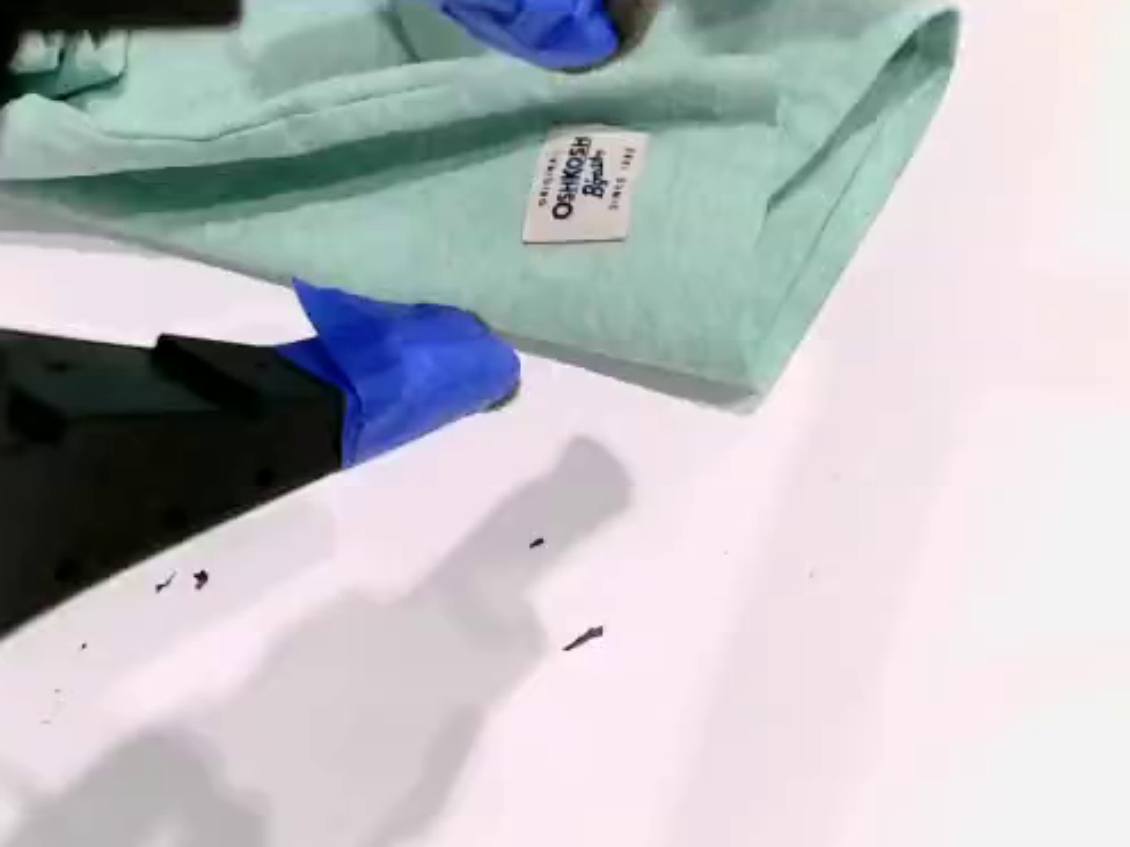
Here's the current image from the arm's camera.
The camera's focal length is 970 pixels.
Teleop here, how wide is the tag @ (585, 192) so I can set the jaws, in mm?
Around 18 mm across.
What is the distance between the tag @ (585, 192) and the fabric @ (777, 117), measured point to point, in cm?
Approximately 3.5 cm.
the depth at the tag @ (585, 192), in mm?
Depth: 167 mm.
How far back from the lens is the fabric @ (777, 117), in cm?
16.5 cm from the camera.
